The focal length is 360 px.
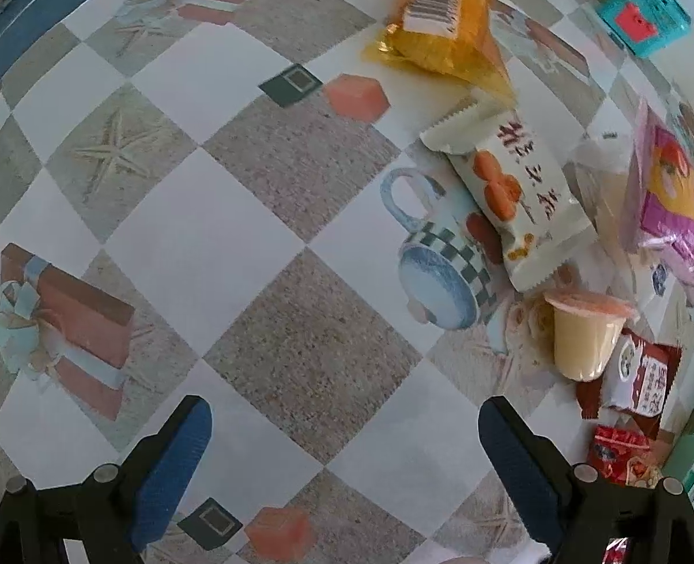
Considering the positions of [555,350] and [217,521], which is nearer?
[217,521]

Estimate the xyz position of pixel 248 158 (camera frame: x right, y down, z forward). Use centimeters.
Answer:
(-4.2, -5.3, 14.2)

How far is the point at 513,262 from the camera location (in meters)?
0.14

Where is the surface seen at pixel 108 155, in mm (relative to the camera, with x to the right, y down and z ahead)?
(-112, -61, 132)

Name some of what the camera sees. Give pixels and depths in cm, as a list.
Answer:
- white packet [517, 200]: 14.0 cm

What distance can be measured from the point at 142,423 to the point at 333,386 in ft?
0.28

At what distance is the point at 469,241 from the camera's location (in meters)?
0.15

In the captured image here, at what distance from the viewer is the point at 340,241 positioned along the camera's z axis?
0.14 m

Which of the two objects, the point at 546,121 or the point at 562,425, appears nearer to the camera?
the point at 562,425

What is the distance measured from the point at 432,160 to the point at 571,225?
0.08 meters

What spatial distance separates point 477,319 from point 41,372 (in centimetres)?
20.5

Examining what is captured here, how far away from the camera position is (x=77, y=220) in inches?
4.97

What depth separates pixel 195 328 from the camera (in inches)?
5.15

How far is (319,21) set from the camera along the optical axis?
0.16m

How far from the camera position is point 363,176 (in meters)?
0.15

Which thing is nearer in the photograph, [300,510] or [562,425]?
[300,510]

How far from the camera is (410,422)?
0.460 ft

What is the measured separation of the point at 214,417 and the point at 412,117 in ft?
0.53
